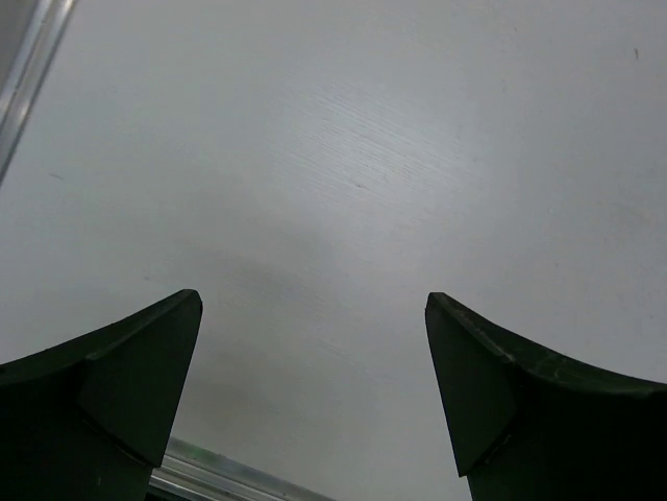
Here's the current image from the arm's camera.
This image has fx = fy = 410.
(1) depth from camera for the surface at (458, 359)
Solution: 113 millimeters
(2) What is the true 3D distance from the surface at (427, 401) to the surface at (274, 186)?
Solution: 259 millimeters
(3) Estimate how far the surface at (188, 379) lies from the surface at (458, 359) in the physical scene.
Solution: 334 millimeters
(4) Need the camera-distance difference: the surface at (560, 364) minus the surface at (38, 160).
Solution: -294 millimeters
